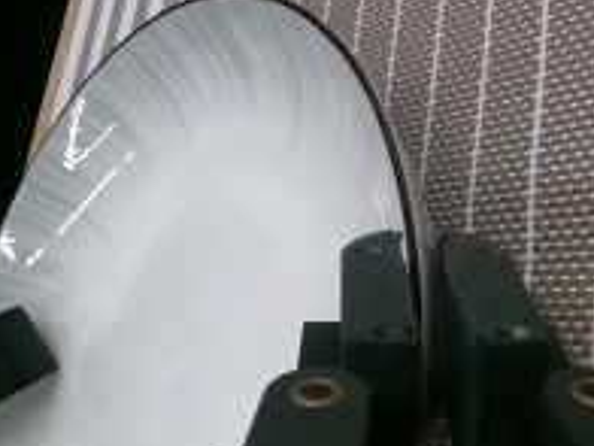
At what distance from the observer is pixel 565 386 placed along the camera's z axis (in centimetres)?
6.7

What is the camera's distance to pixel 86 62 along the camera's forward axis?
0.292m

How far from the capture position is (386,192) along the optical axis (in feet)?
0.345

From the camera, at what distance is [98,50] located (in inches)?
11.28

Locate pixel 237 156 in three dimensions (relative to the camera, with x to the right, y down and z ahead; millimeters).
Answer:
(-14, -17, 171)

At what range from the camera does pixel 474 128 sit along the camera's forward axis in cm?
12.8

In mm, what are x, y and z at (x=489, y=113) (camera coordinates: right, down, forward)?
(38, -21, 126)

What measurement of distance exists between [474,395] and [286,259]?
3.07 inches

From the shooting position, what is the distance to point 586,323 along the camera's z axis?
100mm

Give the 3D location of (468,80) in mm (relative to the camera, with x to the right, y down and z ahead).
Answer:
(35, -29, 133)

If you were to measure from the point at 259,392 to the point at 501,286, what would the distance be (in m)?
0.073

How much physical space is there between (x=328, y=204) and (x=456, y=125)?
0.100 feet

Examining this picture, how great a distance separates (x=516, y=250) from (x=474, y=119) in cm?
3.0

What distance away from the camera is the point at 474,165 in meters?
0.125

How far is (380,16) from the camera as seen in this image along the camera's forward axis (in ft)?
0.521

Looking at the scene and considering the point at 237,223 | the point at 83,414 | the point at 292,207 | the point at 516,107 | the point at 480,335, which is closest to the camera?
the point at 480,335

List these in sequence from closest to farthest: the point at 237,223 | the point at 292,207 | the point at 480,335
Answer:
the point at 480,335
the point at 292,207
the point at 237,223

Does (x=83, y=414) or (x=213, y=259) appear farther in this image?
(x=83, y=414)

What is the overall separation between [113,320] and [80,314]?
0.57 inches

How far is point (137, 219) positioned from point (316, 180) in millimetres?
81

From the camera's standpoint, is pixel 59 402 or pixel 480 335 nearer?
pixel 480 335

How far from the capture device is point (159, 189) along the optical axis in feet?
0.639
